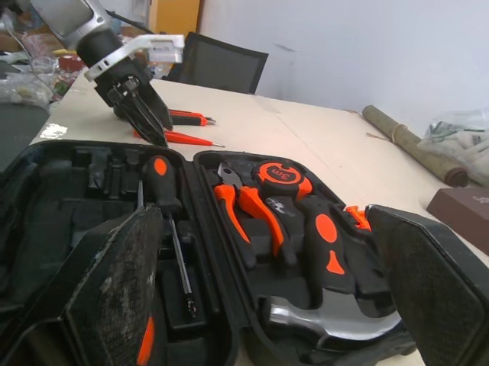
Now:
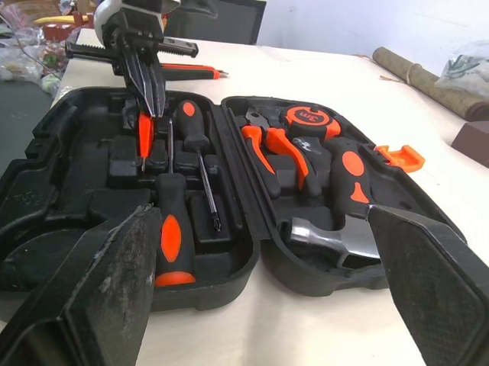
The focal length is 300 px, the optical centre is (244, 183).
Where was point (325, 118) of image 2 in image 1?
[296, 176]
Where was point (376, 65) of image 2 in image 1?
[365, 122]
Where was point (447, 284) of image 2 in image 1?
on the gripper
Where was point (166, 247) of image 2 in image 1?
hidden
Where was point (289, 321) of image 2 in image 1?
out of view
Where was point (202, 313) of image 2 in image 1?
out of view
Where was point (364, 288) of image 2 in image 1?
out of view
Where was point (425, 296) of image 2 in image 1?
on the gripper
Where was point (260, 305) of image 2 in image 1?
out of view
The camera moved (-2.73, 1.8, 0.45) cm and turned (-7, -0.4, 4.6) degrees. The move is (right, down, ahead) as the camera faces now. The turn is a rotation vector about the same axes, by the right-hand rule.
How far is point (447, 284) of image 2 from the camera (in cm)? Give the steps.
Same point in image 1: it moves with the camera, so can't triangulate
Depth by eye ≈ 6.2 cm
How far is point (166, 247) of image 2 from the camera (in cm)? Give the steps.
Same point in image 1: hidden, so can't triangulate
Depth by eye ≈ 15.7 cm
